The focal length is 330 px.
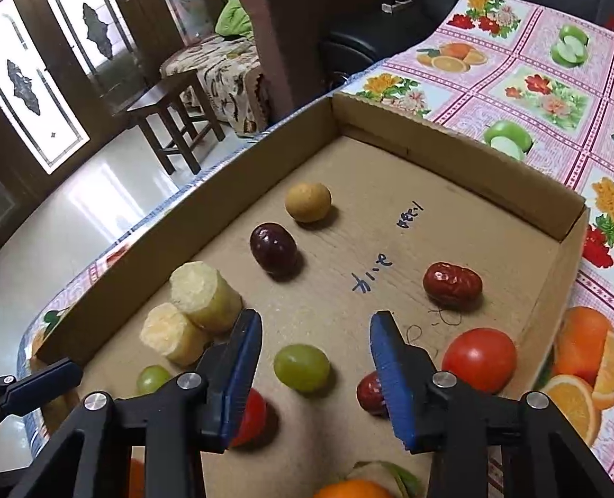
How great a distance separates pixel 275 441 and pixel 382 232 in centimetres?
13.1

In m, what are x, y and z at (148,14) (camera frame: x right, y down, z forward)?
(-1.398, -2.015, 2.029)

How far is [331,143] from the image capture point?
254 millimetres

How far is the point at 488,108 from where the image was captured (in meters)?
0.241

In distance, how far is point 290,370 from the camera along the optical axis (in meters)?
0.136

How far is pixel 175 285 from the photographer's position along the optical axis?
163 mm

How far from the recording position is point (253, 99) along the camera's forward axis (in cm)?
139.4

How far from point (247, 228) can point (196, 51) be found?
2.429 metres

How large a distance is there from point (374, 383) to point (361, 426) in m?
0.025

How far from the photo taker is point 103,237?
1624mm

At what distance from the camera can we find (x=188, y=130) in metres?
1.775

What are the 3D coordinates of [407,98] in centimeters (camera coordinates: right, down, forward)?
(9.6, -14.3, 27.6)

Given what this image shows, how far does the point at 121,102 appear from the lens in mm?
2367

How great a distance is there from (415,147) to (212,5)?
3.280 m

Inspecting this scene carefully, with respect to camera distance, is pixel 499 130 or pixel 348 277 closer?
pixel 348 277

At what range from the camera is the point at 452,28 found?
12.85 inches

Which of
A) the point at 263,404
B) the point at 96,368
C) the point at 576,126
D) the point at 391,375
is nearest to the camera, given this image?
the point at 391,375

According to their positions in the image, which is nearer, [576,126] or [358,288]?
[358,288]

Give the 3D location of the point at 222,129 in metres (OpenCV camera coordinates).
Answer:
(-0.498, -0.695, 1.778)

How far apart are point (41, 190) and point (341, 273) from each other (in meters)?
3.174

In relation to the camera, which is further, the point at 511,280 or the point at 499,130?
the point at 499,130

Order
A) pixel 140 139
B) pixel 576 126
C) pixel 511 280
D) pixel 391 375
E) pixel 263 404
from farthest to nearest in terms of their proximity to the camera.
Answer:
1. pixel 140 139
2. pixel 576 126
3. pixel 511 280
4. pixel 263 404
5. pixel 391 375

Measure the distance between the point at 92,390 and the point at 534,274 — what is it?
0.935ft
